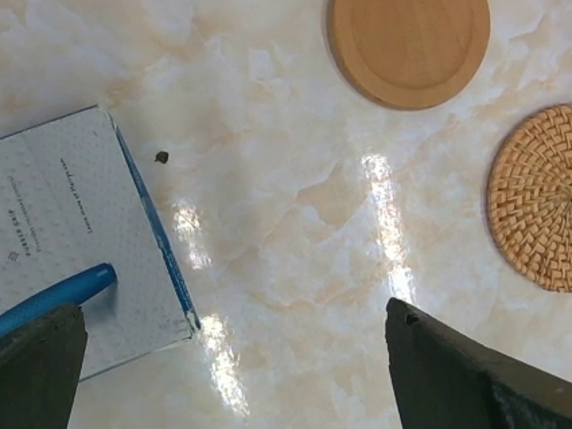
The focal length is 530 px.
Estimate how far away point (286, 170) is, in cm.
27.7
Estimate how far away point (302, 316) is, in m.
0.28
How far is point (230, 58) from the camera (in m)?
0.27
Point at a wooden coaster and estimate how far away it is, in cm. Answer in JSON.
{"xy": [408, 26], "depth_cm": 27.6}
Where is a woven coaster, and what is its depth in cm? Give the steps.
Position in the image: (569, 187)
Edge pixels: (569, 105), (569, 291)
Size in pixels = 291 − 105 = 186 px
Real size ≈ 10.6 cm
Distance from the camera = focal length × real size / size in pixels = 530 × 10.6 / 186 = 30.2 cm
